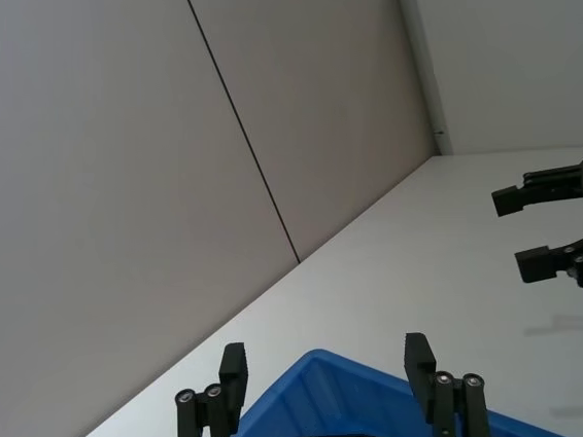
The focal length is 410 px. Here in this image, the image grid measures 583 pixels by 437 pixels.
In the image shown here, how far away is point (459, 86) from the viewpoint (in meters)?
0.774

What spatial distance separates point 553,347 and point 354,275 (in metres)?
0.271

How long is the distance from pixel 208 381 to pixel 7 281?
0.229 m

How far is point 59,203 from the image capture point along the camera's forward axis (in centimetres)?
42.8

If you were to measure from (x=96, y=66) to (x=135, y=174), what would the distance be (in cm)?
12.4

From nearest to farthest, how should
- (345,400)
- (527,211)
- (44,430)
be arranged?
(345,400)
(44,430)
(527,211)

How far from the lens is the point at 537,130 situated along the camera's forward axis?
71.9 cm

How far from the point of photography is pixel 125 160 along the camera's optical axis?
0.471 m

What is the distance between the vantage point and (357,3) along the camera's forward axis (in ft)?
2.361

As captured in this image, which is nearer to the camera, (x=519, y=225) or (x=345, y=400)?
(x=345, y=400)

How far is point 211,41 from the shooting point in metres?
0.542

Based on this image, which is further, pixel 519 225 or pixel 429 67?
pixel 429 67

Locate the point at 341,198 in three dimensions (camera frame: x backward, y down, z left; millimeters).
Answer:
(-717, -35, -88)

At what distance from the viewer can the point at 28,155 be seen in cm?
41.0

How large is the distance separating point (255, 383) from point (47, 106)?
36.0cm

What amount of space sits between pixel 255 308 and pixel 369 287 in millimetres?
162

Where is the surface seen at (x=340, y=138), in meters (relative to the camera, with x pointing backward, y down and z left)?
(-0.708, -0.140, -0.086)

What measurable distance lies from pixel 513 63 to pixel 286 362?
63.5cm

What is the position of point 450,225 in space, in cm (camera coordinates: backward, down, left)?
(-60.1, 1.1, -23.9)

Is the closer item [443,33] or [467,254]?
[467,254]

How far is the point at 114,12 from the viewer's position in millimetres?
462

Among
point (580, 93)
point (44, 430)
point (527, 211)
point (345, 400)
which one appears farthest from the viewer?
point (580, 93)

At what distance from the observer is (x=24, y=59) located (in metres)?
0.407
